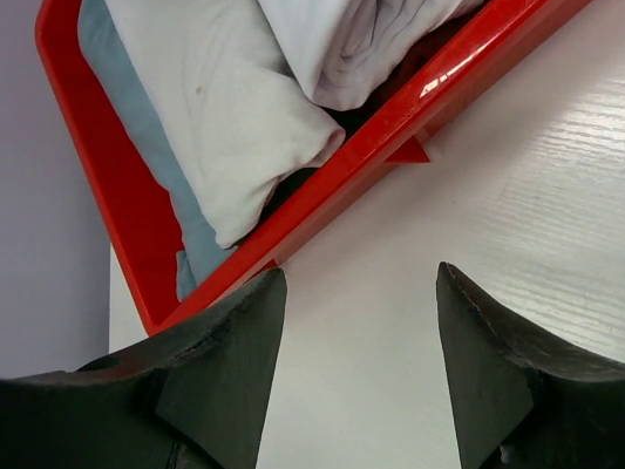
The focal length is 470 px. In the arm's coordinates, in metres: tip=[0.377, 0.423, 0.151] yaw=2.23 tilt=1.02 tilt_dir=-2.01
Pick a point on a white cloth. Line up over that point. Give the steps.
White cloth: at (348, 0)
Going straight down, the gripper lands at: (499, 251)
Gap right in the image ≈ -0.012 m
Gap up in the image ≈ 0.097 m
Image right, in the arm's axes = (cos(yaw), sin(yaw)) = (cos(2.23), sin(2.23)) = (-0.612, 0.790)
Image up, in the arm's axes = (-sin(yaw), cos(yaw)) = (-0.790, -0.612)
Move = gap right × image right + gap up × image up = -0.012 × (-0.612, 0.790) + 0.097 × (-0.790, -0.612) = (-0.069, -0.069) m
Goal = tip + move = (0.377, 0.423) + (-0.069, -0.069) = (0.308, 0.354) m
Length of the move = √((-0.069)² + (-0.069)²) = 0.098 m
Lined up to begin with (within 0.02 m)? 0.098 ≥ 0.02, so no
